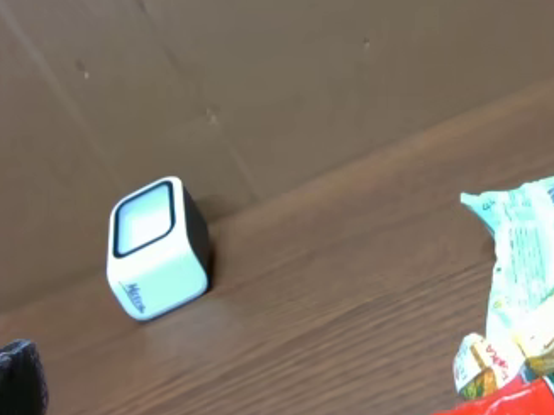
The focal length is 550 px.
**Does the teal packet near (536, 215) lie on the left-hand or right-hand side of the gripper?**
right

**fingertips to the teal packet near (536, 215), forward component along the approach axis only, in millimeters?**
234

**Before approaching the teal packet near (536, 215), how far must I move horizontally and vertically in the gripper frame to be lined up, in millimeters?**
right 142, down 100

